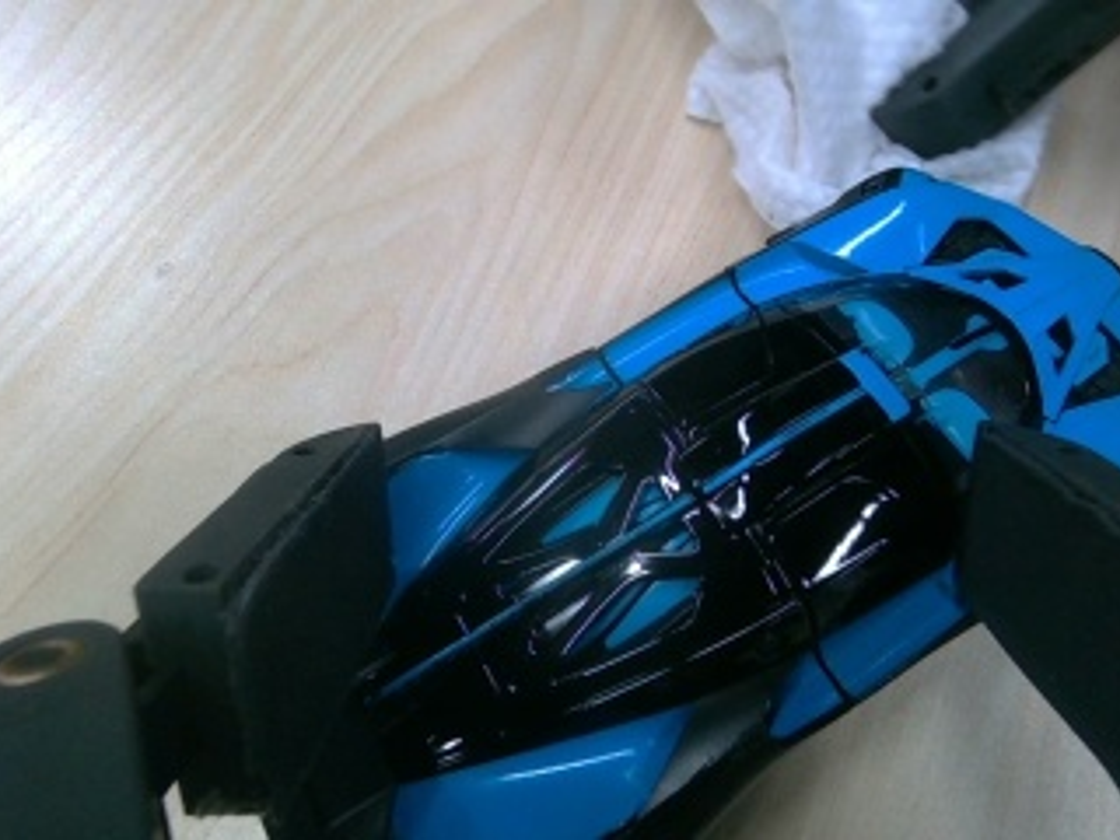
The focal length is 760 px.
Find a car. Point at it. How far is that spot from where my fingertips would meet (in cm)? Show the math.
Where the fingertips would meet: pixel (667, 470), depth ≈ 11.4 cm
Car: pixel (677, 516), depth ≈ 9.6 cm
Ahead = object depth − fingertip depth = 9.6 − 11.4 = -1.8 cm
Right of the fingertips ≈ 0.0 cm
Down from the fingertips ≈ 0.5 cm
Straight-line distance = √(ahead² + right² + down²) = √((-1.8)² + 0.0² + 0.5²) = 1.9 cm
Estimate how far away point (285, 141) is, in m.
0.166
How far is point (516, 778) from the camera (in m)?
0.091
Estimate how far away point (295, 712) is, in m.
0.067
